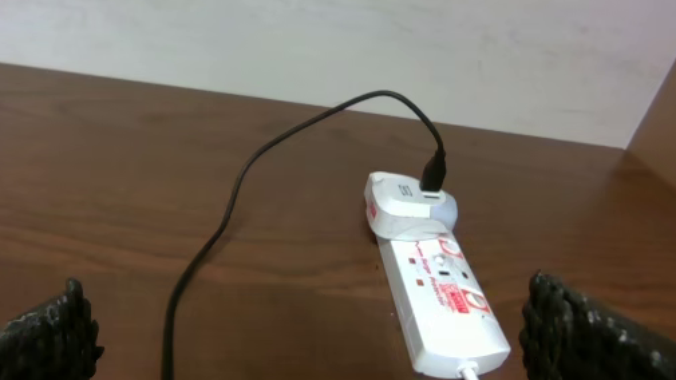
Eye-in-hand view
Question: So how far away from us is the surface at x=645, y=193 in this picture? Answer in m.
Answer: 0.567 meters

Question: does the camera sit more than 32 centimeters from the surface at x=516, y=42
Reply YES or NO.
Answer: YES

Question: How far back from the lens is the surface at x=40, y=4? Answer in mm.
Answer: 497 millimeters

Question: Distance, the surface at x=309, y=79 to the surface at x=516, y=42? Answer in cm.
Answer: 27.9 centimeters

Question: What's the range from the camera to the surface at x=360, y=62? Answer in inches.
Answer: 22.9 inches

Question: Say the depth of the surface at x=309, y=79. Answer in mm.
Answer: 588 millimeters

